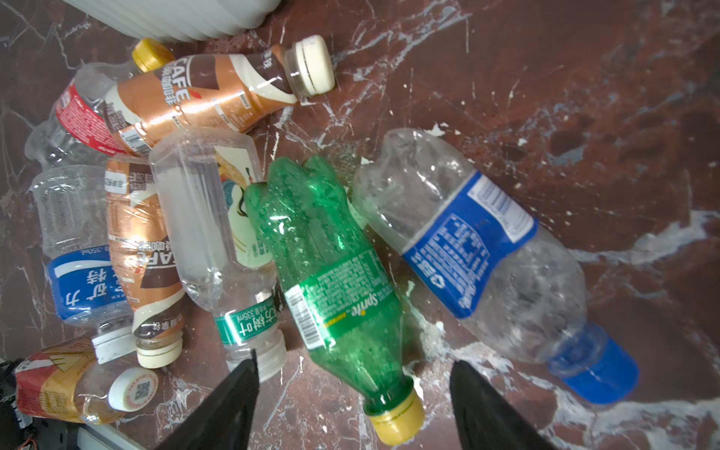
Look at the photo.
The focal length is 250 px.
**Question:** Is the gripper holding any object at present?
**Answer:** No, the gripper's fingers are open and do not appear to be holding anything.

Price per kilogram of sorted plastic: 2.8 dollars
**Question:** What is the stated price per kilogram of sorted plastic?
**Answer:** 2.8 dollars

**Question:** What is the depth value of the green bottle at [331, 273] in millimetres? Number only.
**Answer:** 129

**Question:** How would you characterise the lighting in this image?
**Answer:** The scene is adequately lit, with small bright reflections scattered across the glossy surface.

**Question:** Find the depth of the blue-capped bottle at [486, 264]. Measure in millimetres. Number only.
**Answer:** 126

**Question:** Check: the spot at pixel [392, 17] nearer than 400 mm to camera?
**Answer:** yes

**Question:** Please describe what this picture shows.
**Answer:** The picture shows a number of plastic bottles, several of them crushed, lying on a reddish-brown marbled surface, with two dark gripper fingers visible at the bottom edge.

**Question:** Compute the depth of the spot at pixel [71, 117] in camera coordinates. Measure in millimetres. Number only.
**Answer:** 203

